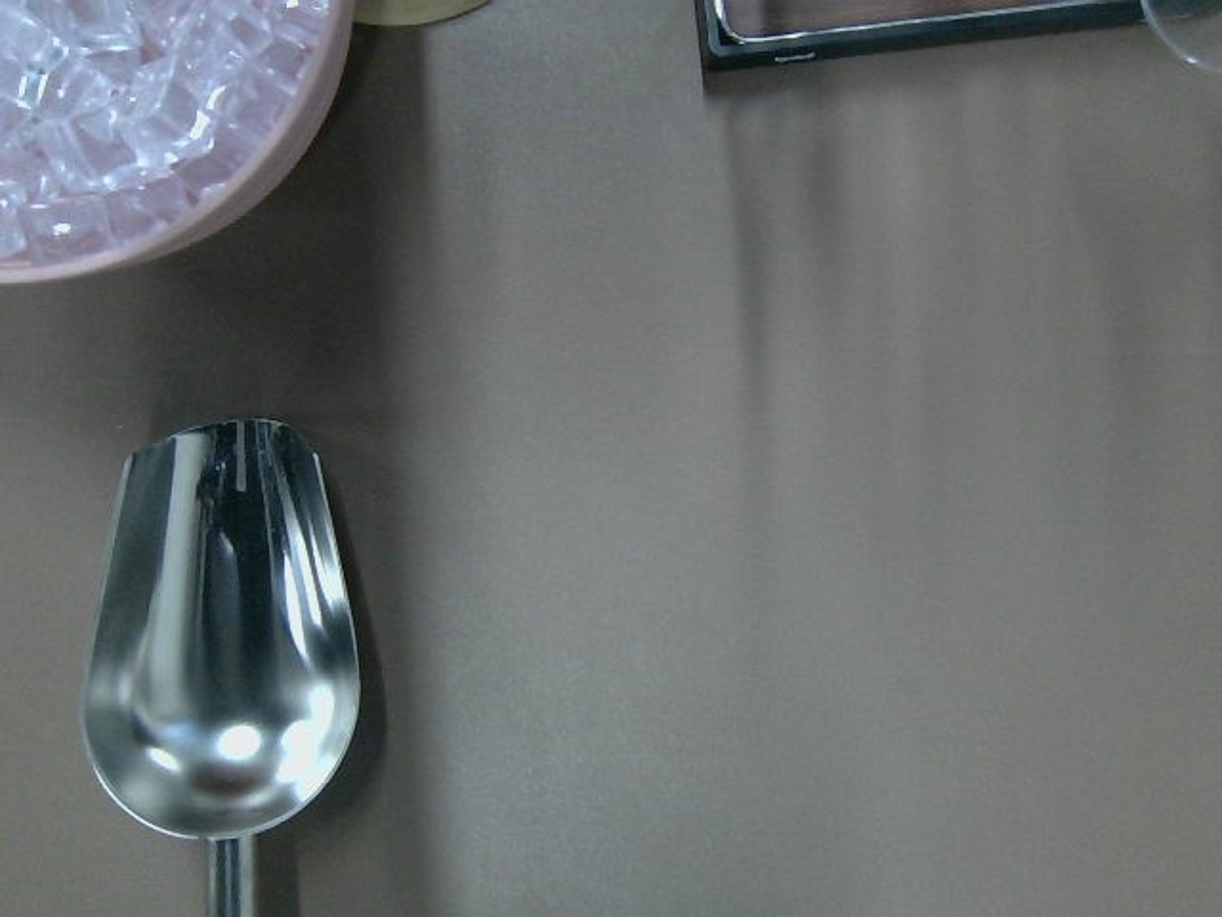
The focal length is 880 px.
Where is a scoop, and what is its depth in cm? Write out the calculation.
Pixel: (222, 679)
Edge pixels: (196, 837), (270, 421)
Apparent size = sqrt((270 - 196)**2 + (837 - 421)**2) = 423 px
True size ~ 15.0 cm
Depth = focal length * true size / apparent size = 880 * 15.0 / 423 = 31.2 cm
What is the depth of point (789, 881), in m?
0.37
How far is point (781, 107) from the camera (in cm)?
34.3
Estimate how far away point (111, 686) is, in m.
0.31
